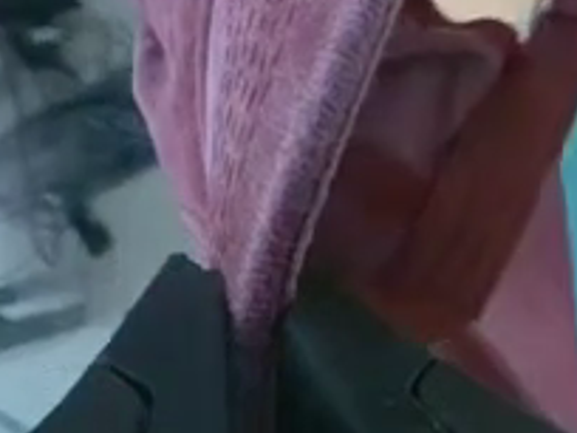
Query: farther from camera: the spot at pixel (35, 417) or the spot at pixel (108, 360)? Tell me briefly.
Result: I think the spot at pixel (35, 417).
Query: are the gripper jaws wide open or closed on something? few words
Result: closed on something
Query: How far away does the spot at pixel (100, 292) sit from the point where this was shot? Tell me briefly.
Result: 8.3 feet or so.
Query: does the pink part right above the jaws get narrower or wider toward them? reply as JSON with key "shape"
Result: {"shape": "narrower"}
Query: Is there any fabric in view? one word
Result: Yes
